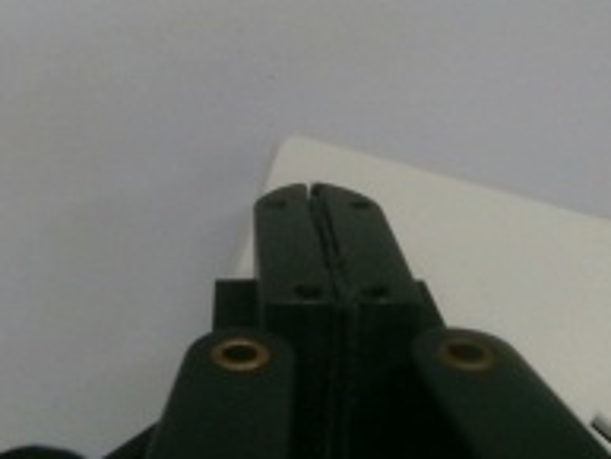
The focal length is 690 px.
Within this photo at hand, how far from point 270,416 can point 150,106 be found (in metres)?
0.116

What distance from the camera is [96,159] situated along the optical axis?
0.507 feet

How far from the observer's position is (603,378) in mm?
119

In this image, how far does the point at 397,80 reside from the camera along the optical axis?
17.9 centimetres

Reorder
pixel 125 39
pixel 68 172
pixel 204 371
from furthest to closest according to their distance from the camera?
pixel 125 39, pixel 68 172, pixel 204 371

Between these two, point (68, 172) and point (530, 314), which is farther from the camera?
point (68, 172)

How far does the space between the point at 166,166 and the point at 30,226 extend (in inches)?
1.30

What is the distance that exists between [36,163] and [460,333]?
0.360 feet

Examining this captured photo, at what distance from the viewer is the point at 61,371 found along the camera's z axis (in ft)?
0.427

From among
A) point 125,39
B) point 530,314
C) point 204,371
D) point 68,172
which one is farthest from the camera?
point 125,39

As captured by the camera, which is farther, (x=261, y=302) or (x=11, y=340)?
(x=11, y=340)

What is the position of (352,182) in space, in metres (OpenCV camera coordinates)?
(0.008, -0.008, 0.123)

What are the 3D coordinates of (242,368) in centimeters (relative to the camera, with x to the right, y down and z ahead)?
(-0.7, 1.4, 7.1)

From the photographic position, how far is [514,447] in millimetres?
63

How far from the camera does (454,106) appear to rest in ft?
0.580

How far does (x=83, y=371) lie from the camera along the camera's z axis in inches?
5.15

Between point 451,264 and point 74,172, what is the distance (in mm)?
85

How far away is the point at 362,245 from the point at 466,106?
98 mm

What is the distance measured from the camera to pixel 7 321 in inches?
5.24

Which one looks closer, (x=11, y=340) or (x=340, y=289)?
(x=340, y=289)

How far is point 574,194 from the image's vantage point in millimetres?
168

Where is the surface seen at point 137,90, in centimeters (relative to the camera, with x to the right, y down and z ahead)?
(-4.2, -3.5, 16.7)

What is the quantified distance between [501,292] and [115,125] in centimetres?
9.4
